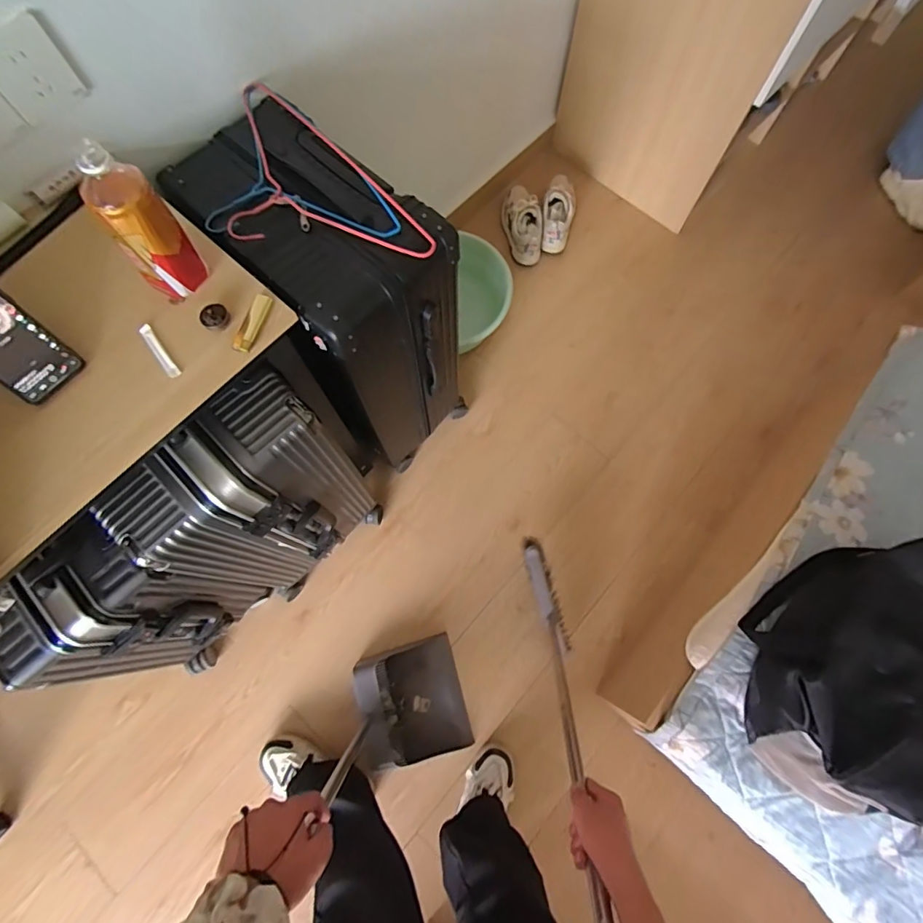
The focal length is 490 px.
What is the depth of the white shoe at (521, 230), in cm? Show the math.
Edge pixels: (522, 185), (521, 266)
Actual size parallel to the image plane: about 24.0 cm
Apparent size = sqrt((522 - 521)^2 + (266 - 185)^2) = 81 px
Depth = focal length * actual size / apparent size = 490 * 24.0 / 81 = 145.2 cm
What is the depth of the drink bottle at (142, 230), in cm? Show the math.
Edge pixels: (79, 146), (196, 291)
Actual size parallel to the image plane: about 21.0 cm
Apparent size = sqrt((196 - 79)^2 + (291 - 146)^2) = 186 px
Depth = focal length * actual size / apparent size = 490 * 21.0 / 186 = 55.3 cm
